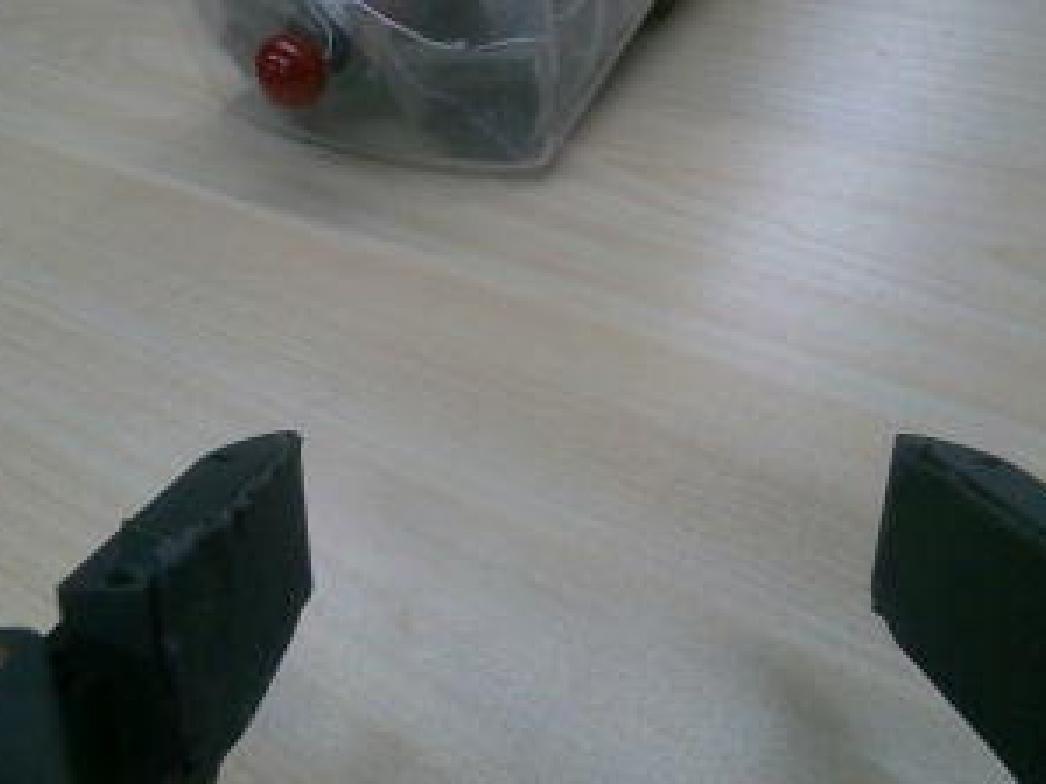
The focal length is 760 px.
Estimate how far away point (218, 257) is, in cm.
19.6
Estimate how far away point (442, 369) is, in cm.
16.6
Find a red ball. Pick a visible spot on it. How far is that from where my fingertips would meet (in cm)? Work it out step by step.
Where the fingertips would meet: at (579, 478), depth: about 11.2 cm
Red ball: at (292, 68), depth: about 18.6 cm
Ahead = object depth - fingertip depth = 18.6 - 11.2 = 7.4 cm
Right of the fingertips: about -6.5 cm
Down from the fingertips: about -9.5 cm
Total distance = sqrt(ahead^2 + right^2 + down^2) = sqrt(7.4^2 + (-6.5)^2 + (-9.5)^2) = 13.7 cm
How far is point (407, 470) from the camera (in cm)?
14.9
